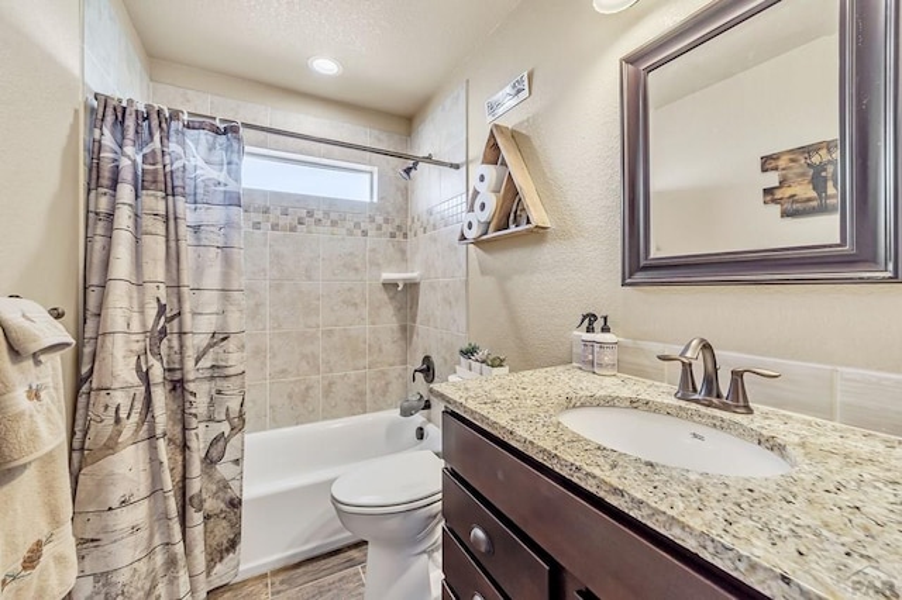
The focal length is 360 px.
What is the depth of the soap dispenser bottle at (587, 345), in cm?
110.8
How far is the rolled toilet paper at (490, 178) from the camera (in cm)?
151.7
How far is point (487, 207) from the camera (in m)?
1.51
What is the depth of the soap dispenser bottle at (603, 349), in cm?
106.3
